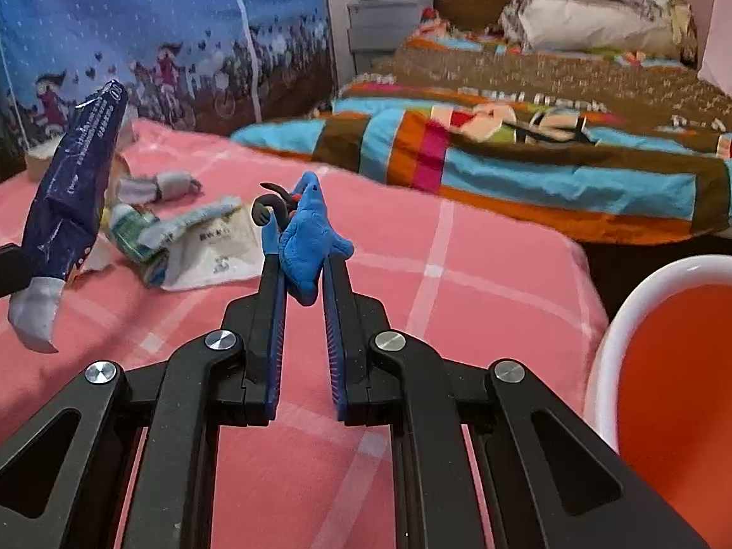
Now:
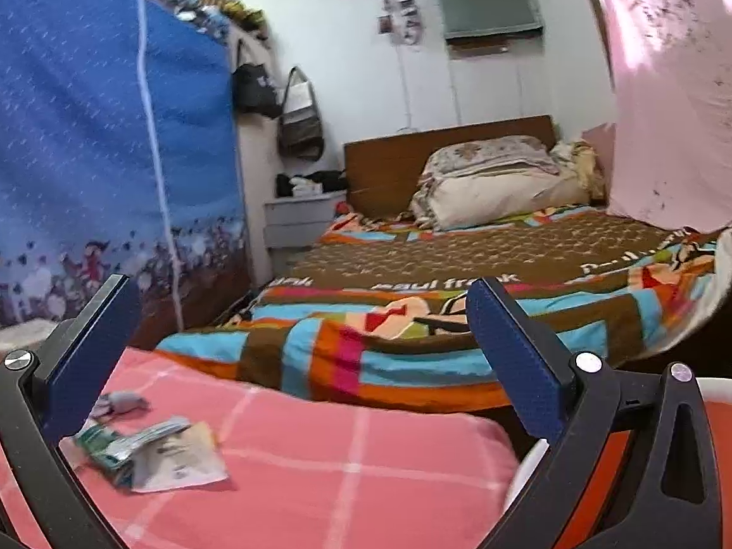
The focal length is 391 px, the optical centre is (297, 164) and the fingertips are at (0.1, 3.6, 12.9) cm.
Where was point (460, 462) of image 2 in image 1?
[555, 287]
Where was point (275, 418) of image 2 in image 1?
[347, 200]
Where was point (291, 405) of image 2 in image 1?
[367, 188]
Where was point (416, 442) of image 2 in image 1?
[508, 250]
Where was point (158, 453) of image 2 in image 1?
[200, 239]
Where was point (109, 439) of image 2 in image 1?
[144, 225]
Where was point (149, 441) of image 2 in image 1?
[191, 224]
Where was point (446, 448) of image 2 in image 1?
[541, 265]
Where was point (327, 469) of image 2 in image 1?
[402, 269]
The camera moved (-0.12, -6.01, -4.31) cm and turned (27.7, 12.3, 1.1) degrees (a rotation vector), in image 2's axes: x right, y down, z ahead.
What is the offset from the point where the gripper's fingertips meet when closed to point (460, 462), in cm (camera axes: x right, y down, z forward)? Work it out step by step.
Same point in image 1: (555, 287)
Lens distortion: too large to triangulate
Depth by eye ≈ 20.4 cm
Right of the camera ≈ 11.9 cm
Down from the camera ≈ 21.7 cm
From the fingertips = (right, down, depth) − fingertips = (11.9, 21.7, 20.4) − (0.1, 3.6, 12.9) = (11.8, 18.1, 7.5) cm
Between the fingers? no
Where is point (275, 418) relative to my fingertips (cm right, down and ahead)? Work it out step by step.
Same point in image 1: (347, 200)
Lens distortion: too large to triangulate
Depth by eye ≈ 27.3 cm
Right of the camera ≈ -1.8 cm
Down from the camera ≈ 20.9 cm
From the fingertips = (right, down, depth) − fingertips = (-1.8, 20.9, 27.3) − (0.1, 3.6, 12.9) = (-1.9, 17.3, 14.4) cm
Between the fingers? no
